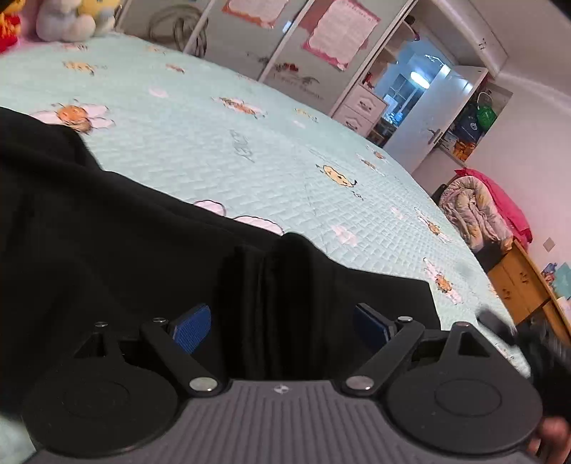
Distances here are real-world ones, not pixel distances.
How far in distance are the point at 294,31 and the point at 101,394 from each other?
7.365ft

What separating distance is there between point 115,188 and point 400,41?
8.883 feet

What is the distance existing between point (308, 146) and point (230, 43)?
64.68 inches

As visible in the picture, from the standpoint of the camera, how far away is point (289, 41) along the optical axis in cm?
161.4

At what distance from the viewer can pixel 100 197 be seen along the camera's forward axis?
17.2 cm

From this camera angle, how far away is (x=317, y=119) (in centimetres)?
103.5

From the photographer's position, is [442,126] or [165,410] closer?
[165,410]

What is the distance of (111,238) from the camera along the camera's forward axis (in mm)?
164

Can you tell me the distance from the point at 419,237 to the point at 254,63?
6.084 feet

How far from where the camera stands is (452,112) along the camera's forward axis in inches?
76.80

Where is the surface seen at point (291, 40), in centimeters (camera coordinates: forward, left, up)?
(160.5, -7.2, 155.9)

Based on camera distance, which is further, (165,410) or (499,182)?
(499,182)

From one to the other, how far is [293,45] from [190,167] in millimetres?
1954

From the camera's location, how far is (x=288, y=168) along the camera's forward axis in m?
0.484

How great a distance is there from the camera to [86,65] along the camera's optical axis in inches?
15.94

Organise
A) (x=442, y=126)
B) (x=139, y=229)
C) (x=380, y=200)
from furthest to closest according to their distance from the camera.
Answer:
1. (x=442, y=126)
2. (x=380, y=200)
3. (x=139, y=229)

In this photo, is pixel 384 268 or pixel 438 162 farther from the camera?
pixel 438 162

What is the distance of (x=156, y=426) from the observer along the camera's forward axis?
42mm

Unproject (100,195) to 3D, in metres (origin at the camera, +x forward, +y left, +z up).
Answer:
(0.172, 0.144, 0.037)

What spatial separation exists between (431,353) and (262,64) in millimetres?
2199

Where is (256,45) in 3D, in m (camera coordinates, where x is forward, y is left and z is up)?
(1.621, 0.195, 1.520)

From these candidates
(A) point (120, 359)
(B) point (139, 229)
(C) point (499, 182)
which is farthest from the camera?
(C) point (499, 182)

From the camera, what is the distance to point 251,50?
164.5cm
